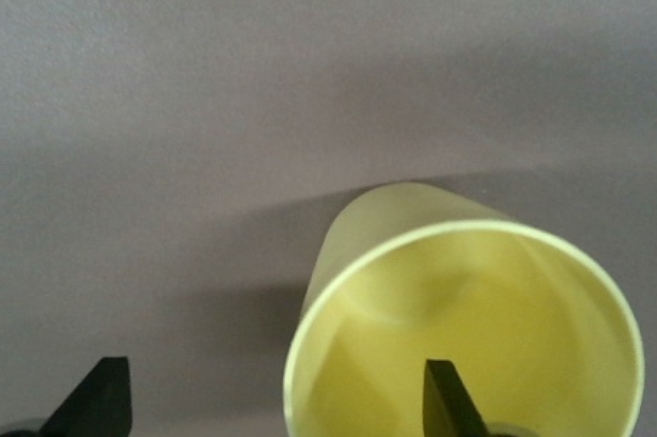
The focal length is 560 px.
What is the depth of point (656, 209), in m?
0.19
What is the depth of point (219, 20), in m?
0.18
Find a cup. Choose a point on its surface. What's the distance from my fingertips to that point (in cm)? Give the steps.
Where the fingertips would meet: pixel (275, 397), depth: about 16.4 cm
Cup: pixel (426, 275), depth: about 19.5 cm
Ahead = object depth - fingertip depth = 19.5 - 16.4 = 3.1 cm
Right of the fingertips: about 5.1 cm
Down from the fingertips: about -3.1 cm
Distance = sqrt(ahead^2 + right^2 + down^2) = sqrt(3.1^2 + 5.1^2 + (-3.1)^2) = 6.7 cm
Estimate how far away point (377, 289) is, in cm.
19.7
